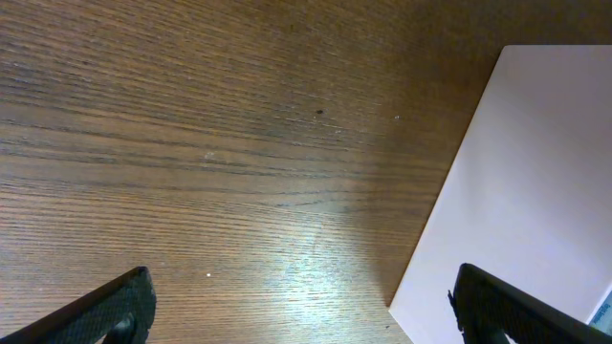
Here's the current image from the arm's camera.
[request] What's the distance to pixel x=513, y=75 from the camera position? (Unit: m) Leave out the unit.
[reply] 0.172
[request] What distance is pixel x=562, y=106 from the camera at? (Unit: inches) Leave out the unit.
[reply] 5.8
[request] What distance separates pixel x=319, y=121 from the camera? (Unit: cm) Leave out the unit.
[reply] 15.5
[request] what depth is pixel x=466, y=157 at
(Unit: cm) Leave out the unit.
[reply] 18.9
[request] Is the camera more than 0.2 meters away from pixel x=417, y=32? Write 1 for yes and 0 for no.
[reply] 0
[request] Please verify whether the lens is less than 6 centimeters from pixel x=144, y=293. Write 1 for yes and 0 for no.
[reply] 0
